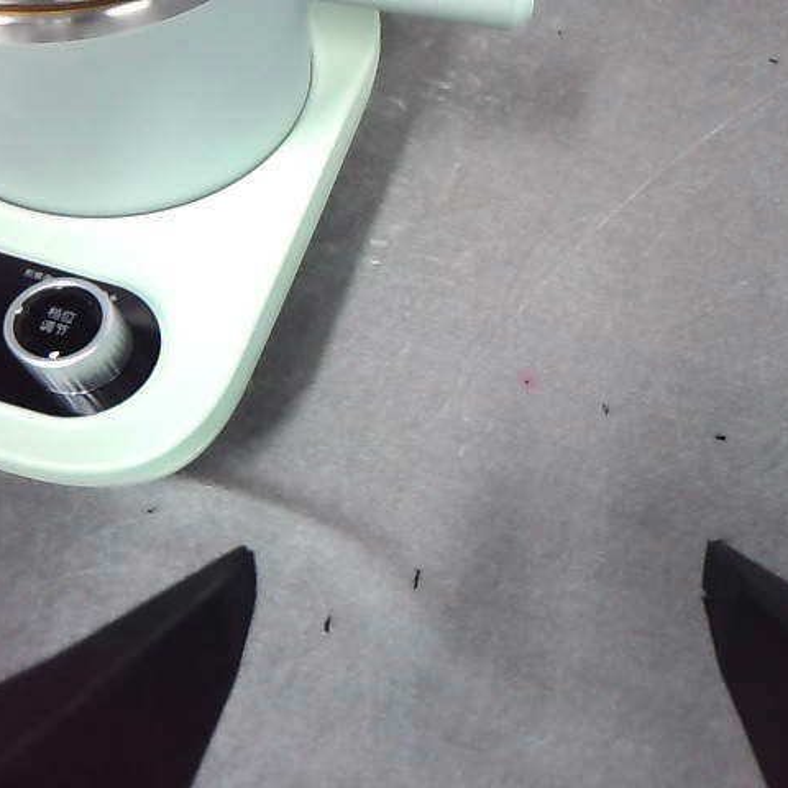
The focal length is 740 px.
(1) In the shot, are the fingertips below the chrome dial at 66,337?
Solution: Yes
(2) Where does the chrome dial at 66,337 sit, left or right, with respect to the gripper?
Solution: left
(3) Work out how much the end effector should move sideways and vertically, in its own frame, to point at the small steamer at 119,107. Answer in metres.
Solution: 0.112 left, 0.071 up
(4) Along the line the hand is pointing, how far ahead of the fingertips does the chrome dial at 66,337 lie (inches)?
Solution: 4.7
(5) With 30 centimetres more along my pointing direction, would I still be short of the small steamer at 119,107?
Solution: No
